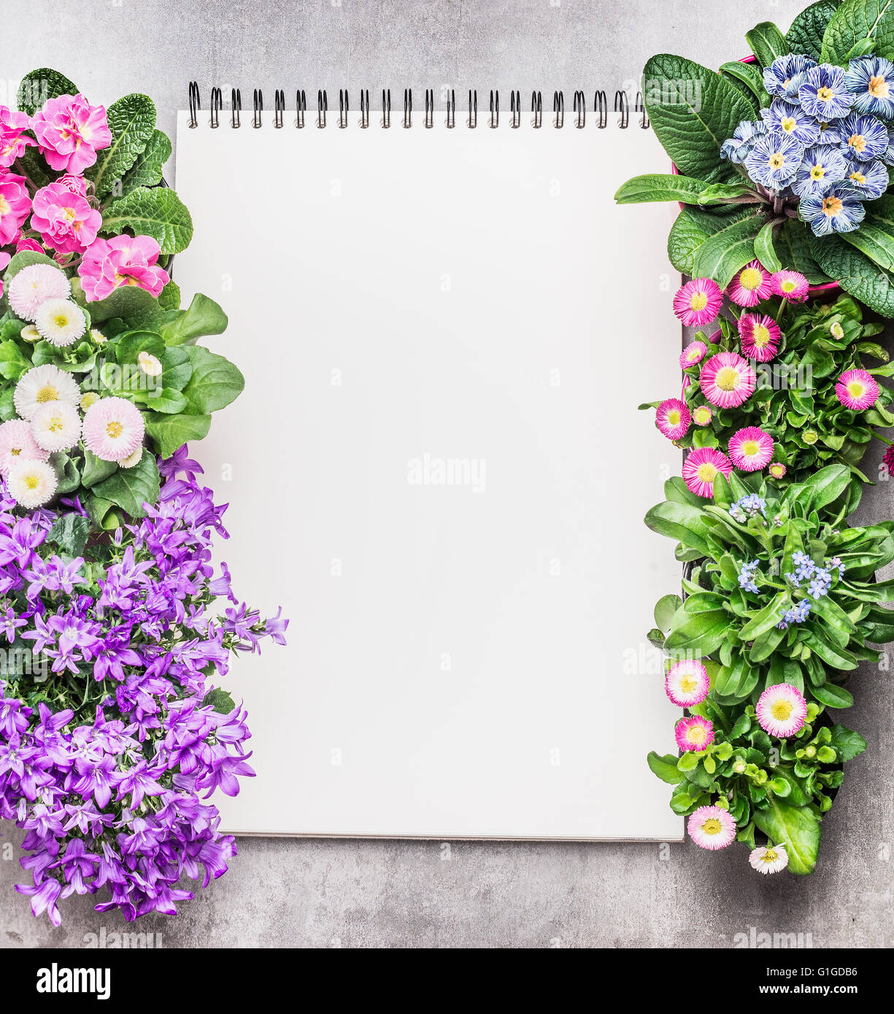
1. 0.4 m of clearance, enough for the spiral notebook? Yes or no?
yes
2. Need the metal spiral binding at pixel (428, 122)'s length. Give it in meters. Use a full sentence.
The span of the metal spiral binding at pixel (428, 122) along its longest direction is 0.19 m.
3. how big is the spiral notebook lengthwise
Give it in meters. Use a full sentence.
A ruler laid along the spiral notebook would read about 0.31 m.
